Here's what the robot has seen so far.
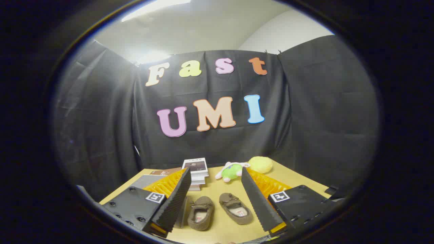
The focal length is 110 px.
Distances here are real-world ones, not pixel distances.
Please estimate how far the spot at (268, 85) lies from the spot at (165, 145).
1348 mm

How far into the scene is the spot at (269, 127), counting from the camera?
1048 mm

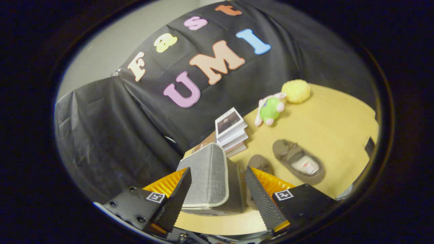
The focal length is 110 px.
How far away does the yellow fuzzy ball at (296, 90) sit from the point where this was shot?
462 mm

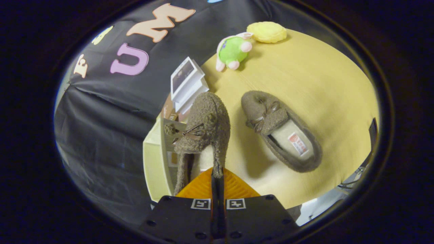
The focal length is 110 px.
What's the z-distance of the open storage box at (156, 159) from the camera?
366 mm

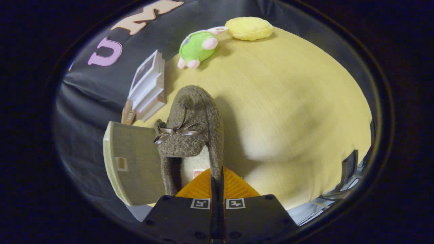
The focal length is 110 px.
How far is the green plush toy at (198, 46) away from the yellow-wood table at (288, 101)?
295 mm

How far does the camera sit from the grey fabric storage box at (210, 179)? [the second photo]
238 mm

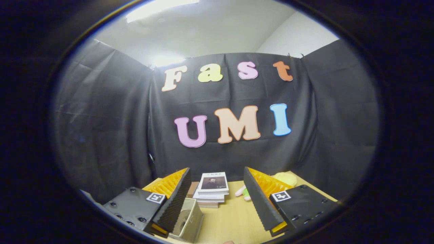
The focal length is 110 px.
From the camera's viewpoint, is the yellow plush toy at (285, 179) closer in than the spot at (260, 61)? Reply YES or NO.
YES

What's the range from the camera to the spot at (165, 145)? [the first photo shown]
1044 mm

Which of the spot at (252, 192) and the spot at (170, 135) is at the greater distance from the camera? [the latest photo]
the spot at (170, 135)

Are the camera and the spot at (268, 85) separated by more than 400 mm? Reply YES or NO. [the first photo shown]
YES

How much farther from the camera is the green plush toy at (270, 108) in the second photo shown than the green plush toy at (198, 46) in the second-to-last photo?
271 mm

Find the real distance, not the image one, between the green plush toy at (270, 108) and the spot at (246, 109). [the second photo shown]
477 mm

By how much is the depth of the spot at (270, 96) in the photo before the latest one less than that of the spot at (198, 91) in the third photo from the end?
158 mm

